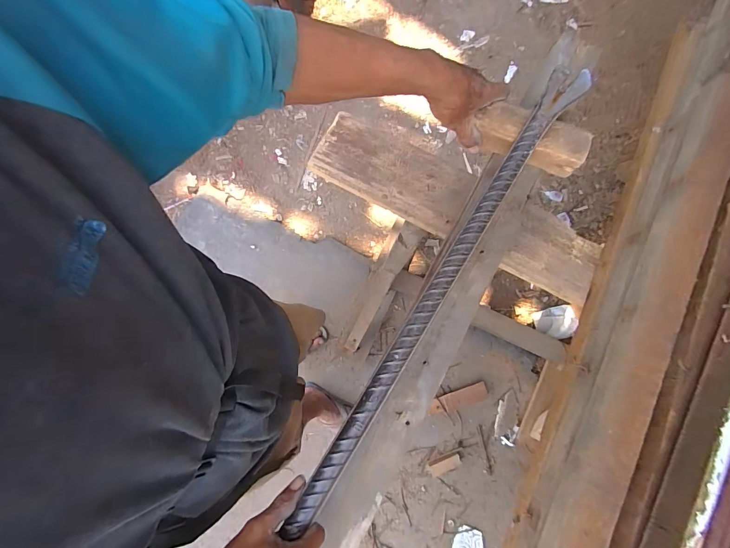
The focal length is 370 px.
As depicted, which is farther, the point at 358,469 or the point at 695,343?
the point at 695,343

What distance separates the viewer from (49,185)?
17.6cm

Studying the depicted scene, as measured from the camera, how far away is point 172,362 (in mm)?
249

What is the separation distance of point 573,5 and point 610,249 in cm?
154.4

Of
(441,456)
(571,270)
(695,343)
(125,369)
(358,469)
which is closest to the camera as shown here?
(125,369)

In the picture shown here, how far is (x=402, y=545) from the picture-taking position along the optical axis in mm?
1209

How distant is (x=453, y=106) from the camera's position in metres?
0.46

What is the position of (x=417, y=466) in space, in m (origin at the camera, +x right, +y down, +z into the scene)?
(0.178, 0.651, 1.244)

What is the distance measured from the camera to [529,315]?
135.1cm

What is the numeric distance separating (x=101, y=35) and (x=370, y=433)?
458mm

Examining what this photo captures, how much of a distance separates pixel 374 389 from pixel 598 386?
0.33 m

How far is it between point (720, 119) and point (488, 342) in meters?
0.90

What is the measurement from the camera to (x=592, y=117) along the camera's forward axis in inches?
59.71

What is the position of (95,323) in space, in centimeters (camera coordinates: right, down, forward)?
(-14.1, 2.6, 19.2)

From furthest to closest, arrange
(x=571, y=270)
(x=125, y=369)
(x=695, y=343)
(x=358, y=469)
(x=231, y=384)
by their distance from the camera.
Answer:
(x=571, y=270), (x=695, y=343), (x=358, y=469), (x=231, y=384), (x=125, y=369)

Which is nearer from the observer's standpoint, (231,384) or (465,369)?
(231,384)

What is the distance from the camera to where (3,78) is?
0.15 m

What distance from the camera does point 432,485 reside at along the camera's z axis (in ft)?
4.05

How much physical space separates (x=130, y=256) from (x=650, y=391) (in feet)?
1.98

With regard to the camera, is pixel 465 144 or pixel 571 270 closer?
pixel 465 144

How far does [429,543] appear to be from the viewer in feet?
3.95

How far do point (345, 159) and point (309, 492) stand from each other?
20.22 inches

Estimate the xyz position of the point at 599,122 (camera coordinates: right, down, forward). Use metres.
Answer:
(0.963, -0.622, 1.508)
